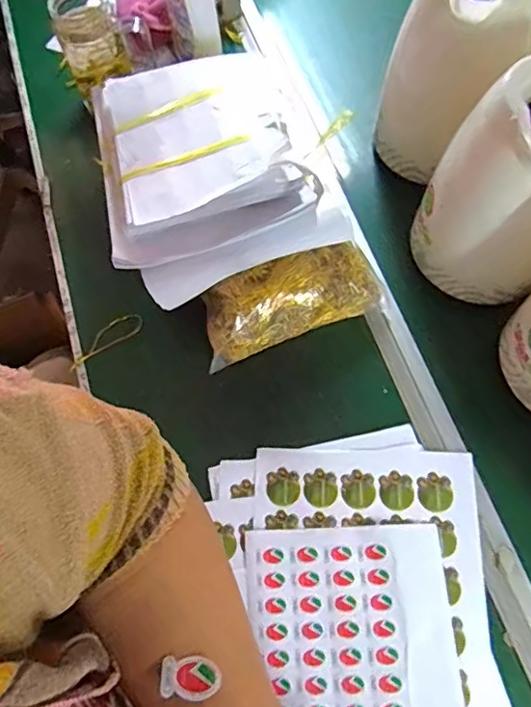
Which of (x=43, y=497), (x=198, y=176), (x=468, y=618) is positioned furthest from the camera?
(x=198, y=176)

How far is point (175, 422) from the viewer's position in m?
0.617

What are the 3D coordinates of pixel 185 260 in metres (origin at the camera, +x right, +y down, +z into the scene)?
(-0.084, -0.097, 0.584)

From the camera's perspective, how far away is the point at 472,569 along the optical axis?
0.541m

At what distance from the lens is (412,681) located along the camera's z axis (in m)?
0.507

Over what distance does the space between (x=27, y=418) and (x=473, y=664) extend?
0.474 metres

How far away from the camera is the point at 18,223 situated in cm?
162.8

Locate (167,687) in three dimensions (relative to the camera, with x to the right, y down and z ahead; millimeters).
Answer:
(-49, 168, 281)

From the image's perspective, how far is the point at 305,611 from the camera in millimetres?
532

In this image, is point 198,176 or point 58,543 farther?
point 198,176

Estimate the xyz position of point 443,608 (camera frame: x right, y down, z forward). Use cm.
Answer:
(16.6, 23.8, 53.0)

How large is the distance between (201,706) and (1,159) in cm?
157.6

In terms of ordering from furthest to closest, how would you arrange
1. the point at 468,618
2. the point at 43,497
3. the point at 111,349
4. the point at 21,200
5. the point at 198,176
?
the point at 21,200, the point at 111,349, the point at 198,176, the point at 468,618, the point at 43,497

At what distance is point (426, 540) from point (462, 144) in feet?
1.255

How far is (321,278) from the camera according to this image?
59.5 centimetres

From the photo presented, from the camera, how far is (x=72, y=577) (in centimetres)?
24.0

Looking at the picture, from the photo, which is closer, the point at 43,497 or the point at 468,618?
the point at 43,497

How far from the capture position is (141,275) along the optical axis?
58.8 cm

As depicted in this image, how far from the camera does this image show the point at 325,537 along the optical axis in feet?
1.830

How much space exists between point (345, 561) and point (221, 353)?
0.242m

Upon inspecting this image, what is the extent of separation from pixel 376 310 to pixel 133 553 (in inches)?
16.92

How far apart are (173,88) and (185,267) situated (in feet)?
0.766

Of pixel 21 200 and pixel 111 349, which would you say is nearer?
pixel 111 349
